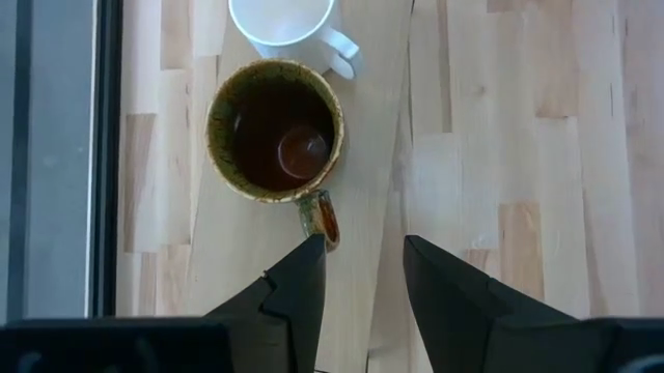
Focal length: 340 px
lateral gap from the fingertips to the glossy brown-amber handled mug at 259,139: Left: 79 millimeters.
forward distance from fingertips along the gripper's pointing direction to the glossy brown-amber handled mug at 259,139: 205 millimeters.
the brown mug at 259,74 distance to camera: 241 millimeters.
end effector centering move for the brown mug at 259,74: Left: 65 millimeters / up: 51 millimeters.
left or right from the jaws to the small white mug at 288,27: Left.
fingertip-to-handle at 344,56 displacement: Left: 3 millimeters / up: 64 millimeters / forward: 193 millimeters.
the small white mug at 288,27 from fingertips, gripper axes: Left: 49 millimeters / up: 87 millimeters / forward: 205 millimeters.
